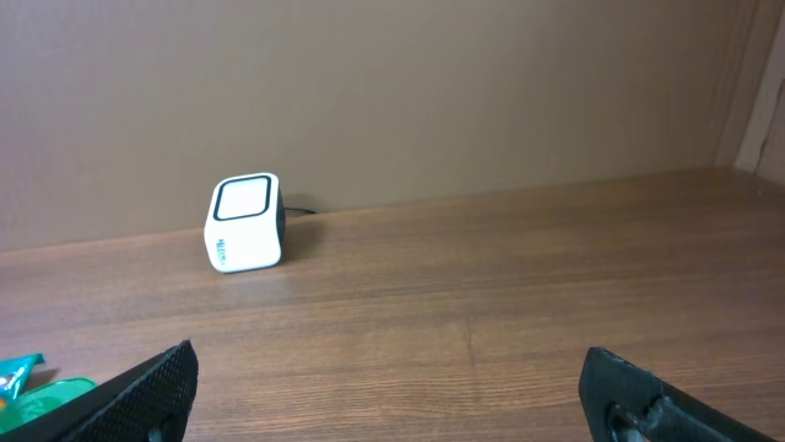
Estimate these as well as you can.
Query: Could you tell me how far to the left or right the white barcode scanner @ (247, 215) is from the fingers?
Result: 17.9 centimetres to the left
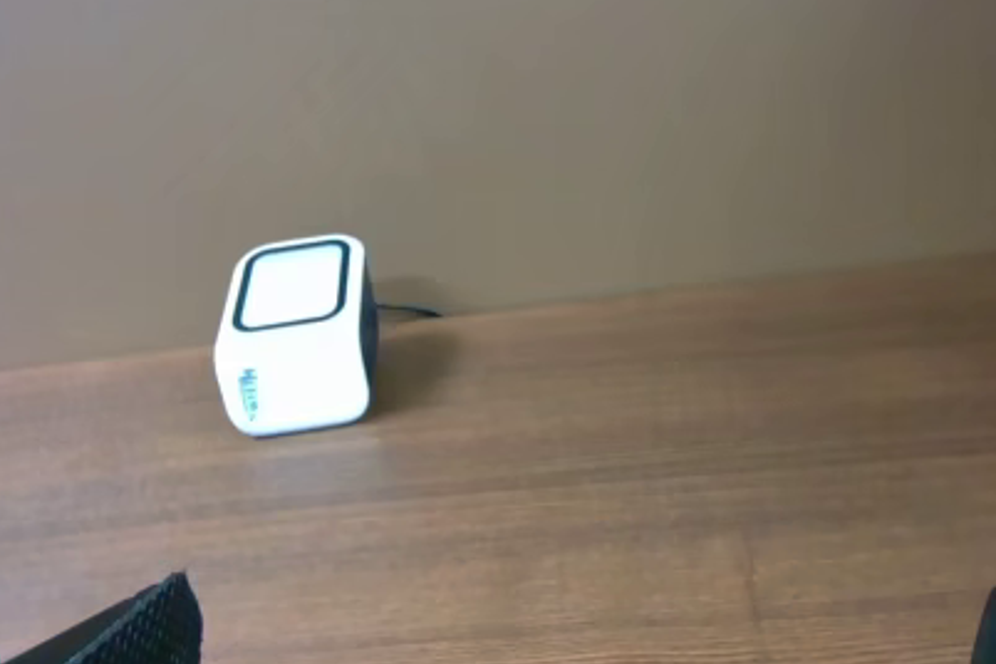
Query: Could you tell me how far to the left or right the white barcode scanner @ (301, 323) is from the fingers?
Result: 17.9 centimetres to the left
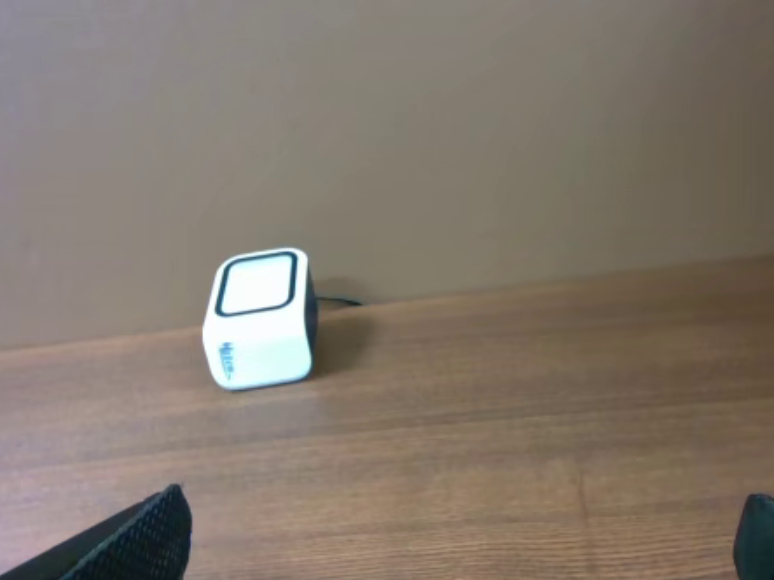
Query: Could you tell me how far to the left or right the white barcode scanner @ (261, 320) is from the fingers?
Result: 17.6 centimetres to the left
